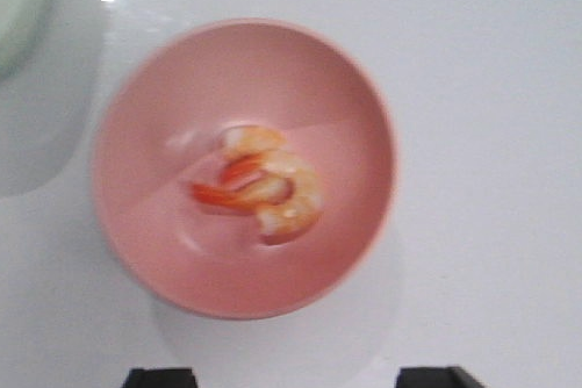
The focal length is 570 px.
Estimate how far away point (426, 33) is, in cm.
33.6
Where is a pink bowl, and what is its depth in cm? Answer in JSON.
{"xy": [236, 72], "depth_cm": 28.5}
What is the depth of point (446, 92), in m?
0.33
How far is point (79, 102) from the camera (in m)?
0.32
